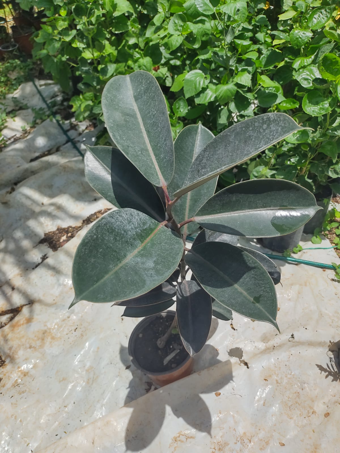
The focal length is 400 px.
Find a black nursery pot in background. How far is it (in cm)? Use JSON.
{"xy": [320, 214], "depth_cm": 147.5}
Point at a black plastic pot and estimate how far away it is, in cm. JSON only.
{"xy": [162, 375], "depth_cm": 103.0}
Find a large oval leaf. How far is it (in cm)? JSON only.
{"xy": [237, 147], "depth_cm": 65.2}
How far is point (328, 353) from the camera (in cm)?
118.4
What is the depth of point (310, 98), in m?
1.11
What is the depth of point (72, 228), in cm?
162.5
